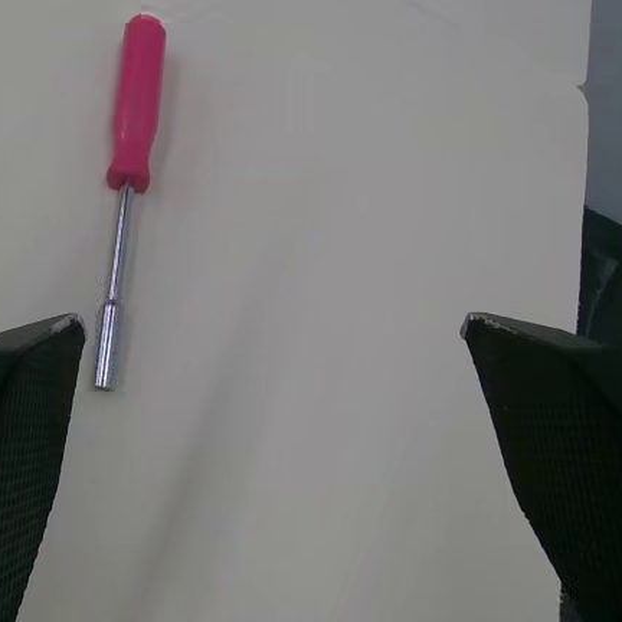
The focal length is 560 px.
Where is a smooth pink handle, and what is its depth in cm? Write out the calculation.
Position in the image: (144, 35)
Edge pixels: (117, 100), (159, 105)
Size in the image = √((159 - 117)² + (105 - 100)²) = 42 px
True size ≈ 1.8 cm
Depth = focal length × true size / size in the image = 560 × 1.8 / 42 = 24.0 cm
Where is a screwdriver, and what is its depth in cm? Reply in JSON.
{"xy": [136, 121], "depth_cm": 24.0}
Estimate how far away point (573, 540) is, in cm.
7.2
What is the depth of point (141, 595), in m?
0.184
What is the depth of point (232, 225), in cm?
24.6
